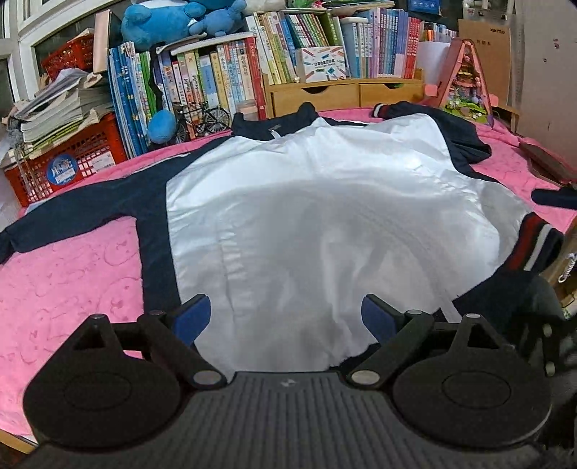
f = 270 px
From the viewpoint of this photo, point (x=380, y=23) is 22 in away.
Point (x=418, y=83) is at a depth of 25 in.
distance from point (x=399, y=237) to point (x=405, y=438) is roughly 7 in
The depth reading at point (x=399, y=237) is 8 in.
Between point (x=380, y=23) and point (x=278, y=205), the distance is 27 in.
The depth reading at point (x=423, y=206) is 10 in.
